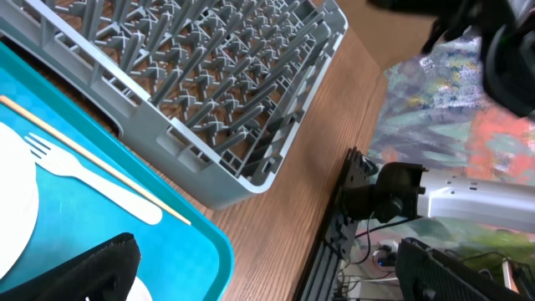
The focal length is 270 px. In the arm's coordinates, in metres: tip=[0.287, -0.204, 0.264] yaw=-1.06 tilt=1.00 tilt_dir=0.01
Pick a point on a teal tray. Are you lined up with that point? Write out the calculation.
Teal tray: pixel (186, 266)
Where the gripper would land, going straight down: (119, 252)
Gap right in the picture ~ 0.080 m
Gap up in the picture ~ -0.015 m
Picture right, in the arm's axes = (cos(yaw), sin(yaw)) = (cos(-1.06), sin(-1.06)) = (0.489, -0.872)
Picture up, in the arm's axes = (-sin(yaw), cos(yaw)) = (0.872, 0.489)
Move = gap right * picture right + gap up * picture up = 0.080 * (0.489, -0.872) + (-0.015) * (0.872, 0.489) = (0.026, -0.077) m
New position = tip + move = (0.287, -0.204) + (0.026, -0.077) = (0.313, -0.281) m
Distance to move = sqrt(0.026**2 + (-0.077)**2) = 0.081 m
Lined up (within 0.02 m)? 0.081 >= 0.02, so no
